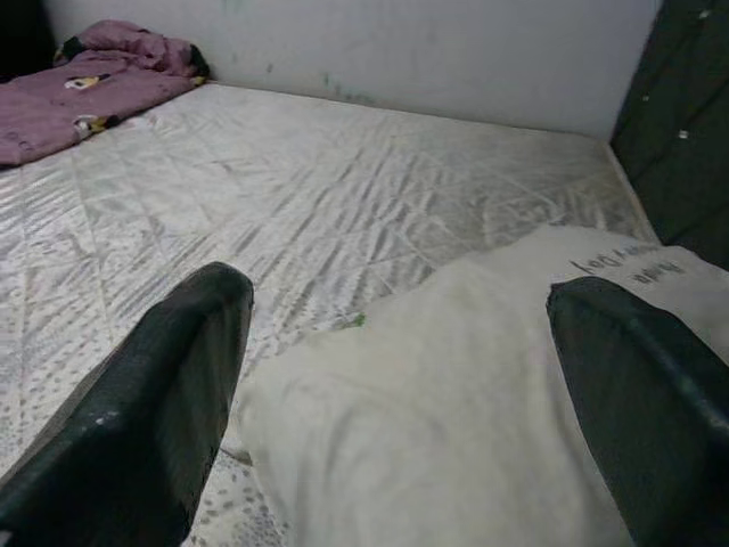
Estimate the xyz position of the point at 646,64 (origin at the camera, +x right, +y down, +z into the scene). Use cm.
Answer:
(68.6, -50.0, 113.8)

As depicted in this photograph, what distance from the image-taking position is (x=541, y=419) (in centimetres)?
34.9

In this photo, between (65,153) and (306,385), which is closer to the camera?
(306,385)

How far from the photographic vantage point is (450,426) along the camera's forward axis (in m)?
0.35

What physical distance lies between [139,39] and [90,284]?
1.12 m

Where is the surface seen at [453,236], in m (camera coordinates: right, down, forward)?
(0.161, -0.058, 0.860)

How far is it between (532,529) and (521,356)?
13.6cm

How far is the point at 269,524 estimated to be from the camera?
430mm

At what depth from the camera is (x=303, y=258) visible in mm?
772

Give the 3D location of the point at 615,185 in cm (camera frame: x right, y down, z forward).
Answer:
(57.9, -19.3, 107.8)

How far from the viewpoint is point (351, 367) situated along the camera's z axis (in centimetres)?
40.9

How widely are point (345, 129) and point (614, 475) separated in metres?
1.26

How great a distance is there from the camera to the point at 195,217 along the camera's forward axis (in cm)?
85.3

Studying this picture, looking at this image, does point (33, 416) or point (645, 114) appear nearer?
point (33, 416)

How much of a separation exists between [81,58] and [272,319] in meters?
1.39

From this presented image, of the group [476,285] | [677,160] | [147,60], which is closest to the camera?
[476,285]

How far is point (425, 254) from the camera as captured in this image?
0.81 metres

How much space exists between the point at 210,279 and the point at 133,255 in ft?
2.46

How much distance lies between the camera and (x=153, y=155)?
1.06 m

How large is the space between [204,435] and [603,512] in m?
0.33

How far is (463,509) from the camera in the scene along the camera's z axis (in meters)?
0.30

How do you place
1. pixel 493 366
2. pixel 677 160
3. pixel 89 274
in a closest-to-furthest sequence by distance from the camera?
pixel 493 366, pixel 89 274, pixel 677 160

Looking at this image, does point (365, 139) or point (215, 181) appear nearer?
point (215, 181)
